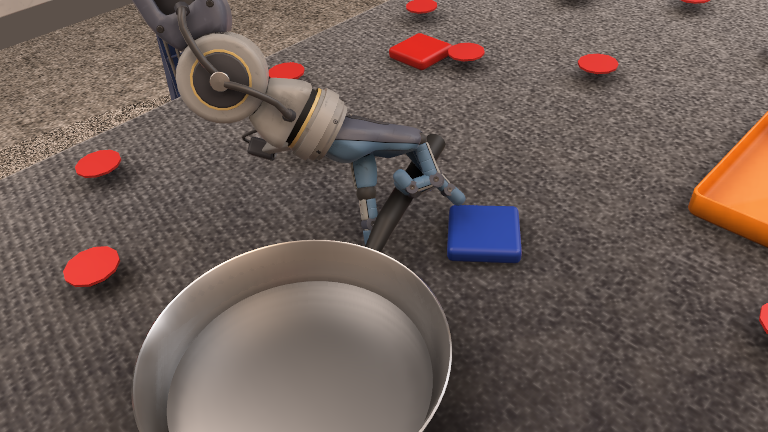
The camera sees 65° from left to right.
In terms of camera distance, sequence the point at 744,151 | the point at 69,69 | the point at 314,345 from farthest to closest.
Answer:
the point at 69,69
the point at 744,151
the point at 314,345

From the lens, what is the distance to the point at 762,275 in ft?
1.779

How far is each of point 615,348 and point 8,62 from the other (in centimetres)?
295.2

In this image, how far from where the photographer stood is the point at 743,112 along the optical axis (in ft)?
2.411

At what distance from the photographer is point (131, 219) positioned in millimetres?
662

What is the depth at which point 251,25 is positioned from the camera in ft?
9.114

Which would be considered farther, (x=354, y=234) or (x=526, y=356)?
(x=354, y=234)

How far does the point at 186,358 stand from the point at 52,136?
199.9 centimetres

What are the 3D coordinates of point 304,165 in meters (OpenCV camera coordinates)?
(-0.094, -0.060, 0.715)

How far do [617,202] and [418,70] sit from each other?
1.200ft

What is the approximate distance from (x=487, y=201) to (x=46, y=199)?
0.506 m

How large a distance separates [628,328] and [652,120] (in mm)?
332

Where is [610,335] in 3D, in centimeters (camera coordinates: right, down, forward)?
(19.0, 10.0, 50.5)

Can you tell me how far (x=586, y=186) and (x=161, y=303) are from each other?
0.451 metres

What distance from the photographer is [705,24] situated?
91.5 centimetres

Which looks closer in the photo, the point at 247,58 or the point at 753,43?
the point at 247,58

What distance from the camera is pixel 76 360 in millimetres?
524

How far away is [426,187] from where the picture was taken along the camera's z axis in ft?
1.807

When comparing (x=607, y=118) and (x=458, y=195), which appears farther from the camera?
(x=607, y=118)

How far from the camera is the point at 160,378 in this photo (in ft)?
1.563

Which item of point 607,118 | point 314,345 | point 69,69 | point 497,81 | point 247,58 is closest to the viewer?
point 247,58

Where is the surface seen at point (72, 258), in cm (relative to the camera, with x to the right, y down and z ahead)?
(-30.4, 4.1, 58.8)

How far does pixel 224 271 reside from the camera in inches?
21.07
